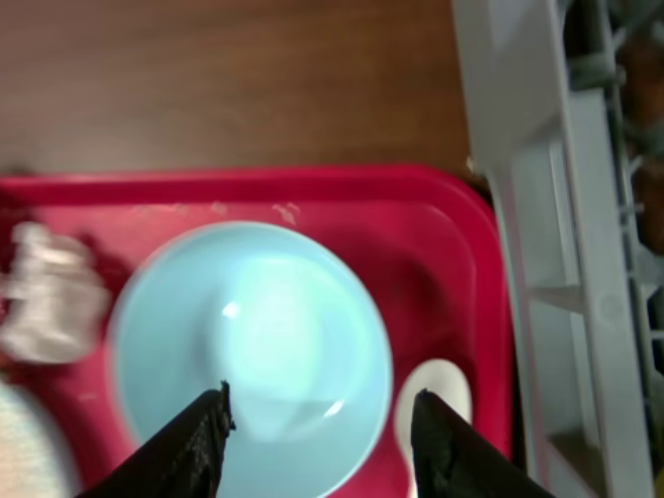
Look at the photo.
what is distance of the point at (187, 228) to the camera
1) 10.8 centimetres
2) 23.7 centimetres

2) 23.7 centimetres

Report the depth value at the point at (292, 281).
1) 22.2 centimetres
2) 10.2 centimetres

1) 22.2 centimetres

How far into the scene is the point at (354, 58), counting from the camera?
1) 22.7 centimetres
2) 10.7 centimetres

1) 22.7 centimetres

